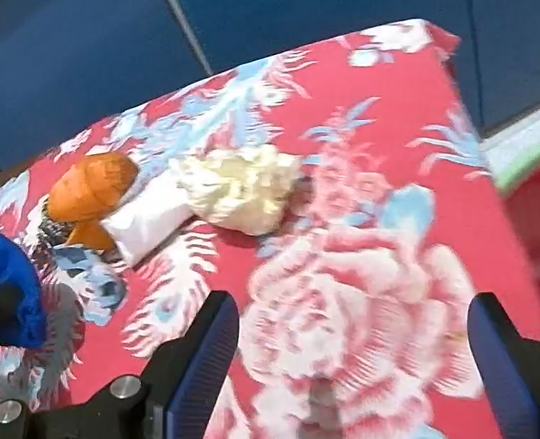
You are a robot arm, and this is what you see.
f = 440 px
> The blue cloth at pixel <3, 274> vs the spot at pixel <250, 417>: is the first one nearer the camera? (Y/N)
N
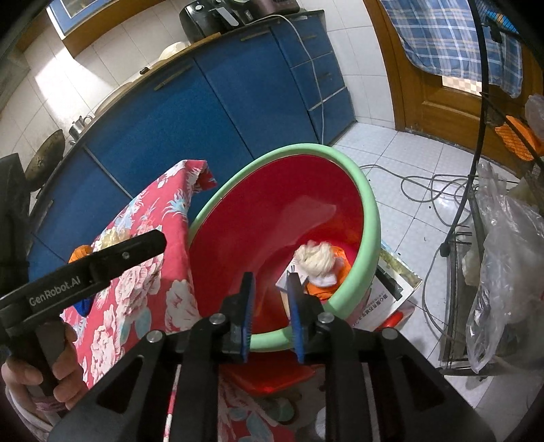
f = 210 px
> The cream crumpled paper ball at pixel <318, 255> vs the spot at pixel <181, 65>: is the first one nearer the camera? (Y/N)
Y
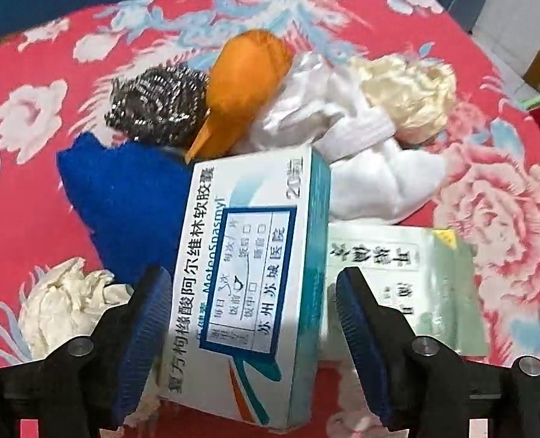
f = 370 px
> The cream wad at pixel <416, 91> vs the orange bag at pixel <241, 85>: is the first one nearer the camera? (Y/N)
N
